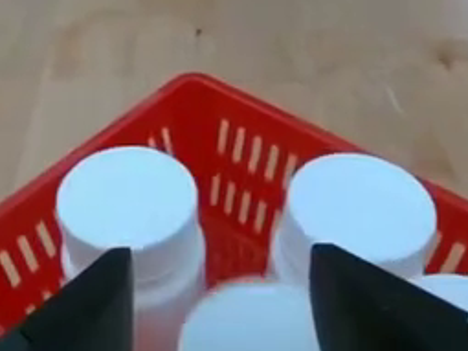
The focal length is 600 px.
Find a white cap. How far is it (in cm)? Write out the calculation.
Location: (127, 197)
Edges: (57, 215), (197, 215)
Size in pixels = 197 - 57 = 140 px
Real size ≈ 3.5 cm
Distance from the camera = focal length × real size / size in pixels = 600 × 3.5 / 140 = 15.0 cm
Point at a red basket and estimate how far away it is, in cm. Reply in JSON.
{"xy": [241, 144], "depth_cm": 20.8}
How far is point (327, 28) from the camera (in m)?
0.33
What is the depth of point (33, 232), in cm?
17.8
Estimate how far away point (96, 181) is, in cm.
15.4
